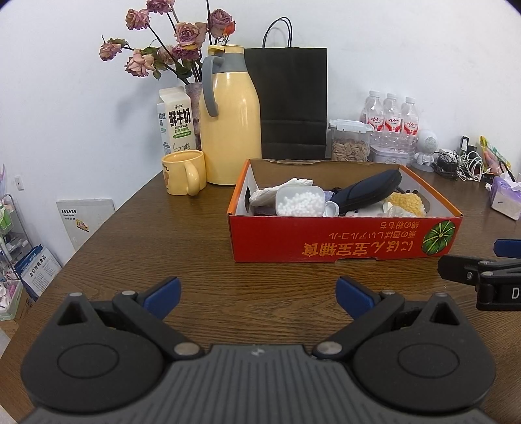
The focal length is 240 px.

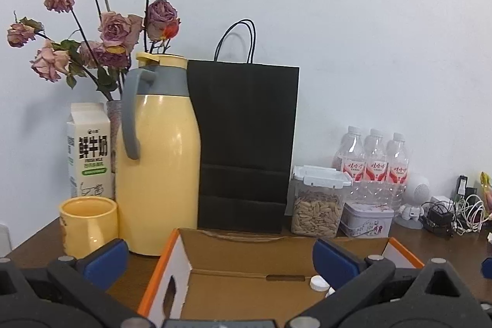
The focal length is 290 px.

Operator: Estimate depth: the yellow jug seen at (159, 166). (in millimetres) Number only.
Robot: 414
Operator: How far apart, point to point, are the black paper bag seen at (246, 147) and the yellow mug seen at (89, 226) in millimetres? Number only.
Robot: 316
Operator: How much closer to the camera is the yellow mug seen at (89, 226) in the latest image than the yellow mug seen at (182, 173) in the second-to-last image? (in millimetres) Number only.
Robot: 105
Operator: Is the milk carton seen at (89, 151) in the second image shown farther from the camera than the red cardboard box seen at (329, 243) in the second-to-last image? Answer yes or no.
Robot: yes
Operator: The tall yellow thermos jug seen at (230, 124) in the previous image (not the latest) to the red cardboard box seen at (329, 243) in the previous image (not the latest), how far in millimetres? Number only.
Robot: 327
